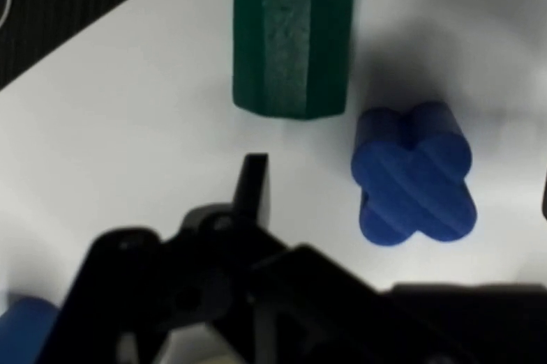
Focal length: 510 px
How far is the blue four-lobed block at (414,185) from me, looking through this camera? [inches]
Its depth is about 6.3 in.
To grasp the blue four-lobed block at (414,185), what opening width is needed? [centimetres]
3.6 cm, roughly.
